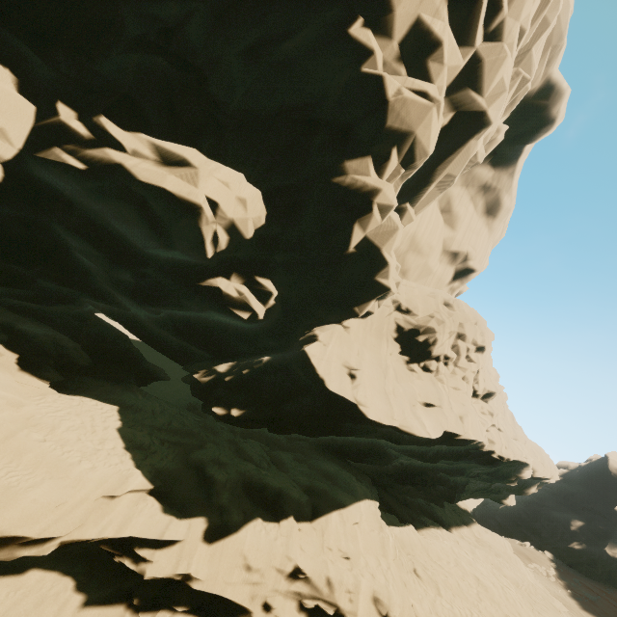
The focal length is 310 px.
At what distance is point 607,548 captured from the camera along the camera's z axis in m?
42.8

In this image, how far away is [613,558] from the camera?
41.2 meters

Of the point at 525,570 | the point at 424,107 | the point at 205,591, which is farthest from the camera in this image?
the point at 525,570

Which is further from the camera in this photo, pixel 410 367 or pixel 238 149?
pixel 410 367

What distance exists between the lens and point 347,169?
1306 centimetres

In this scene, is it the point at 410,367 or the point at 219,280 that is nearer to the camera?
the point at 219,280

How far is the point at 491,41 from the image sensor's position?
1369cm

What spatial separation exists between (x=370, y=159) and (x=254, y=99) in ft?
18.1

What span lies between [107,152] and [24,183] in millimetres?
3331

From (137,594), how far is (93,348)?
1180cm

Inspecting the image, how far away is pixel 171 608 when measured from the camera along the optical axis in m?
9.53

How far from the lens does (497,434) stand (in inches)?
709

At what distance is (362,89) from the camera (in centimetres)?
1198

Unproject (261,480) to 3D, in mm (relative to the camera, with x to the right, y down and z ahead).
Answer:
(-2086, 7679, 13766)

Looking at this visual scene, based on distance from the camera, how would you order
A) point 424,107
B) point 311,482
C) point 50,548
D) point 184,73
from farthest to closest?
point 311,482, point 424,107, point 184,73, point 50,548

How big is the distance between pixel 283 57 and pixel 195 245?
8.17 metres

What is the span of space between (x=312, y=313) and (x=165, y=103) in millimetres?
10940

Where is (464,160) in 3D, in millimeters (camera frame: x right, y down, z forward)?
(8832, -8395, 17500)

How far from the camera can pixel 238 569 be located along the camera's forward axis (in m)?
10.2

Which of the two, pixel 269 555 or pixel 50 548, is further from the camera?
pixel 269 555

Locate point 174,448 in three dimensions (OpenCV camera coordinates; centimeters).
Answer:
(-590, 615, 1353)

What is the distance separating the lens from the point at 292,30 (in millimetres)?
11680

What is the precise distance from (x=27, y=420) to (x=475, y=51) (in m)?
22.8
